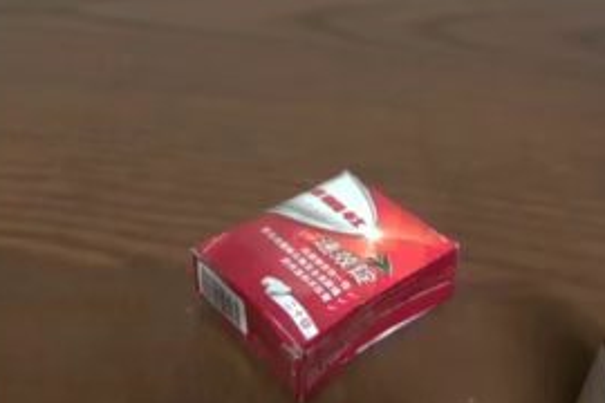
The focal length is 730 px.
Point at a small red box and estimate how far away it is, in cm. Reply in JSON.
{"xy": [321, 276], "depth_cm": 27.9}
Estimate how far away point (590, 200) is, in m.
0.376
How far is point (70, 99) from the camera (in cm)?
44.6
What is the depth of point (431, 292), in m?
0.301
